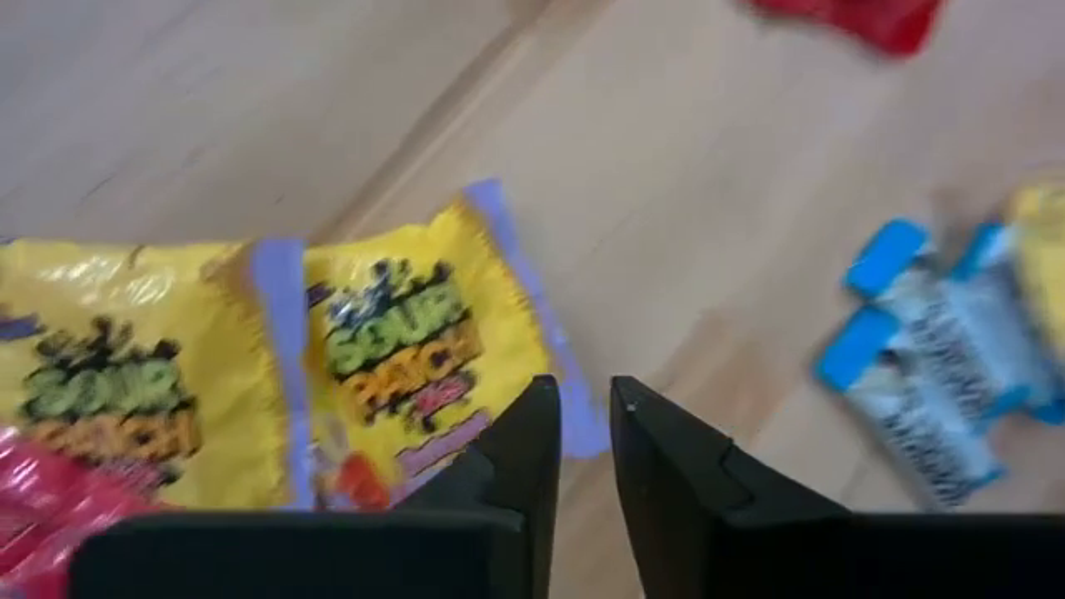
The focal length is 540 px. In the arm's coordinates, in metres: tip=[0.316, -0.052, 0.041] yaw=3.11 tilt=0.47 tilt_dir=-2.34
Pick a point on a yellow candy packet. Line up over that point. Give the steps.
Yellow candy packet: at (153, 333)
Going straight down, the gripper lands at: (520, 370)
Offset right in the picture ~ -0.086 m
Offset up in the picture ~ 0.013 m
Picture right, in the arm's axes = (cos(yaw), sin(yaw)) = (cos(3.11), sin(3.11)) = (-1.000, 0.032)
Picture up, in the arm's axes = (-sin(yaw), cos(yaw)) = (-0.032, -1.000)
Move = offset right * picture right + offset up * picture up = -0.086 * (-1.000, 0.032) + 0.013 * (-0.032, -1.000) = (0.086, -0.016) m
Target = tip + move = (0.316, -0.052) + (0.086, -0.016) = (0.402, -0.068) m
Distance to move = sqrt(0.086**2 + (-0.016)**2) = 0.087 m
Lined up before moving (within 0.02 m)? 0.087 >= 0.02, so no
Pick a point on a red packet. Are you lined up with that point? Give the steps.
Red packet: at (889, 24)
Going straight down, the gripper lands at: (520, 370)
Offset right in the picture ~ 0.133 m
Offset up in the picture ~ 0.117 m
Picture right, in the arm's axes = (cos(yaw), sin(yaw)) = (cos(3.11), sin(3.11)) = (-1.000, 0.032)
Picture up, in the arm's axes = (-sin(yaw), cos(yaw)) = (-0.032, -1.000)
Move = offset right * picture right + offset up * picture up = 0.133 * (-1.000, 0.032) + 0.117 * (-0.032, -1.000) = (-0.137, -0.113) m
Target = tip + move = (0.316, -0.052) + (-0.137, -0.113) = (0.179, -0.165) m
Distance to move = sqrt((-0.137)**2 + (-0.113)**2) = 0.178 m
Lined up (within 0.02 m)? 0.178 >= 0.02, so no
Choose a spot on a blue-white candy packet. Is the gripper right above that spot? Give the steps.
Blue-white candy packet: at (867, 366)
Going straight down, the gripper lands at: (520, 370)
Offset right in the picture ~ 0.120 m
Offset up in the picture ~ -0.002 m
Picture right, in the arm's axes = (cos(yaw), sin(yaw)) = (cos(3.11), sin(3.11)) = (-1.000, 0.032)
Picture up, in the arm's axes = (-sin(yaw), cos(yaw)) = (-0.032, -1.000)
Move = offset right * picture right + offset up * picture up = 0.120 * (-1.000, 0.032) + (-0.002) * (-0.032, -1.000) = (-0.120, 0.006) m
Target = tip + move = (0.316, -0.052) + (-0.120, 0.006) = (0.196, -0.046) m
Distance to move = sqrt((-0.120)**2 + 0.006**2) = 0.120 m
Lined up (within 0.02 m)? 0.120 >= 0.02, so no
